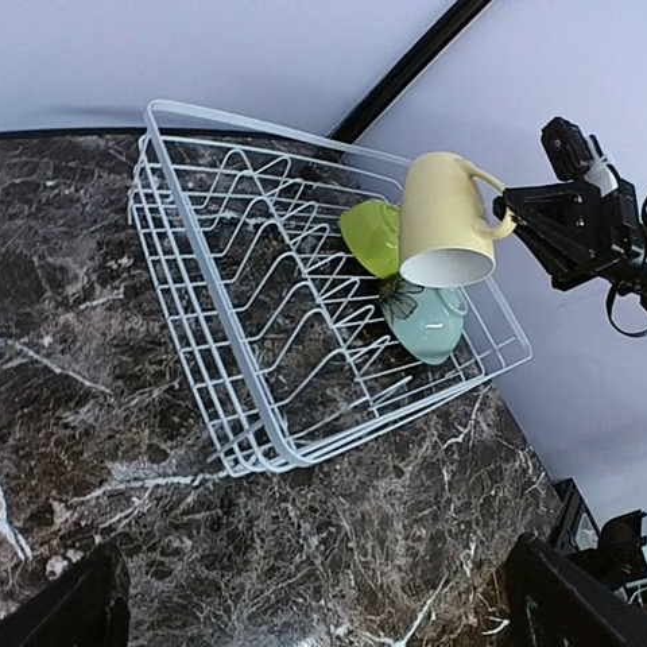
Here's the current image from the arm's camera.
Input: Which direction should the pale blue cup be pushed, toward the camera or away from the camera, so it ends up the same distance from the lens as the pale yellow mug?
Output: toward the camera
Input: Annotating this image, I draw a line starting at the gripper and ending at the pale yellow mug. Does it head right or left?
Output: right
